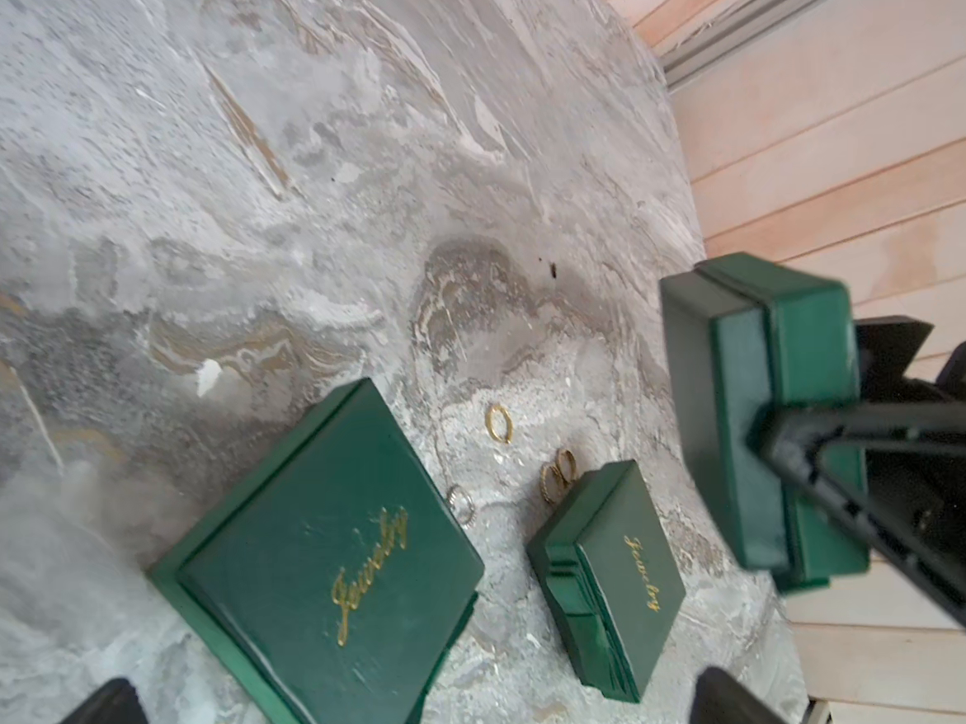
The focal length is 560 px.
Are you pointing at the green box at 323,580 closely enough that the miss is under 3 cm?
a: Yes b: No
b
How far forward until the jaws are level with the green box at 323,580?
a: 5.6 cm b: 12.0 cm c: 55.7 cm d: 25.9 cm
a
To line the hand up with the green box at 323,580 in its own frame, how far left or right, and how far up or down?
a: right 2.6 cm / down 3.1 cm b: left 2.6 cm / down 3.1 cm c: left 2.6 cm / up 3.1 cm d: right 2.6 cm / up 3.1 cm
b
